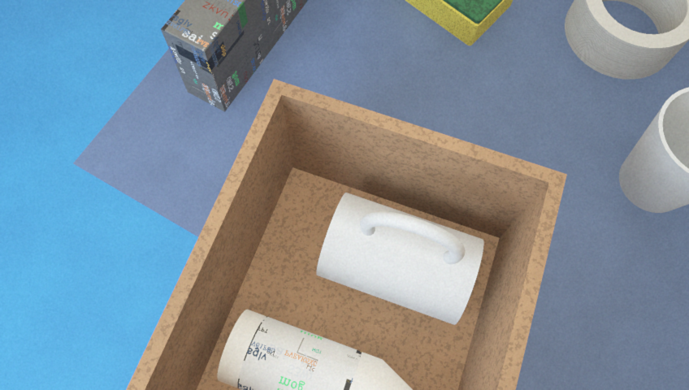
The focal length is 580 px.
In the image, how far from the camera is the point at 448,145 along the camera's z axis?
37.6 cm

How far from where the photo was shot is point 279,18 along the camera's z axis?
52.5 centimetres

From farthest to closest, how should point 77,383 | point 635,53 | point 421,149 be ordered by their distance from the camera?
point 635,53, point 77,383, point 421,149

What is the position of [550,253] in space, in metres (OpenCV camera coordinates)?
(0.168, 0.048, 0.476)

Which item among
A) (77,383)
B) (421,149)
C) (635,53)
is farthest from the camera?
(635,53)

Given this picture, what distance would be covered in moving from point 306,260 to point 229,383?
113 millimetres

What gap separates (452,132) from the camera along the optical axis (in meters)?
0.515

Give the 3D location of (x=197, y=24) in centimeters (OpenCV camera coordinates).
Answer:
(-11.1, -12.8, 44.1)

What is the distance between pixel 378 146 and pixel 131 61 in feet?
0.884

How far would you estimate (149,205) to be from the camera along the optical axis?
48.4 cm

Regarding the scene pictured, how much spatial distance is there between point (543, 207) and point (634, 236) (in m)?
0.170

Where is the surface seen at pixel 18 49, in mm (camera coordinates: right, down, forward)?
(-300, -133, 538)

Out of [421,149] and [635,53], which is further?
[635,53]

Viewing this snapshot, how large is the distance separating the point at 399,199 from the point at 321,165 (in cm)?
6.9

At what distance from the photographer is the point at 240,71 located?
1.656 feet

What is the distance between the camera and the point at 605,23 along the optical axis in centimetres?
50.3

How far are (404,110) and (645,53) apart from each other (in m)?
0.211

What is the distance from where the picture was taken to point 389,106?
52.3cm

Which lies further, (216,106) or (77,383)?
(216,106)

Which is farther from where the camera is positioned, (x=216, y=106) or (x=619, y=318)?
(x=216, y=106)

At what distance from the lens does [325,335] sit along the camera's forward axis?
0.445m

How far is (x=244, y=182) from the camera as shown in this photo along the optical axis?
1.220 feet

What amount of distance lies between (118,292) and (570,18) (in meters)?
0.465
